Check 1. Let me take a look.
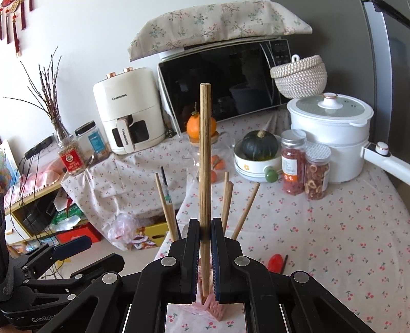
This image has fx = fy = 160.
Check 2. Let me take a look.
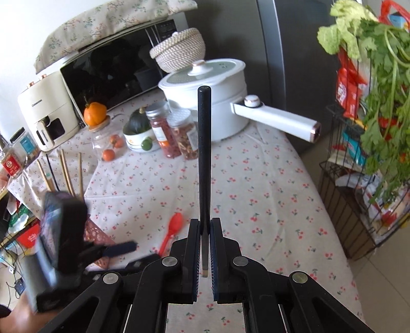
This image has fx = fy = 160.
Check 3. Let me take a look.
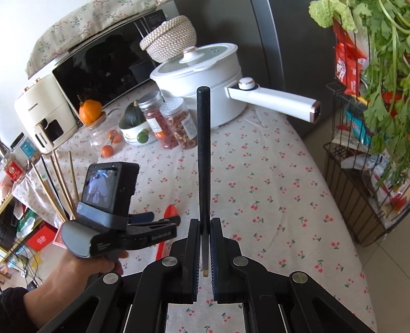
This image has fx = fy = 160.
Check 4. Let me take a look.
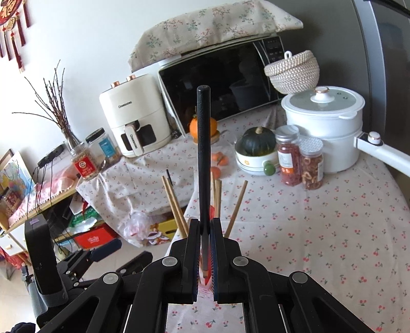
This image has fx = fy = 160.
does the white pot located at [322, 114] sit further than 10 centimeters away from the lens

Yes.

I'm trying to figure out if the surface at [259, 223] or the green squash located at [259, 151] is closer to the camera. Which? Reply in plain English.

It's the surface at [259, 223].

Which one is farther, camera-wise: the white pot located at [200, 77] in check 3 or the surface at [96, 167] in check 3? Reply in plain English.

I think the white pot located at [200, 77] in check 3.

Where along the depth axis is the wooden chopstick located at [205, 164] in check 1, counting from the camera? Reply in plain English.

Looks like 10.8 centimeters.

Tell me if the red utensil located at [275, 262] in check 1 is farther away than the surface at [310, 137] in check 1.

No.

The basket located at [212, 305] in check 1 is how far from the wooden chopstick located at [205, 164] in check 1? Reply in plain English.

20.1 centimeters or so.

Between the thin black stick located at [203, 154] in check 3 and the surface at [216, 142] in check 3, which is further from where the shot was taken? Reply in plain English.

I think the surface at [216, 142] in check 3.

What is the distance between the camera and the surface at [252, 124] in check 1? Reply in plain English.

About 68.5 centimeters from the camera.

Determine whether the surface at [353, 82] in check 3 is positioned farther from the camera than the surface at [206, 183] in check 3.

Yes.

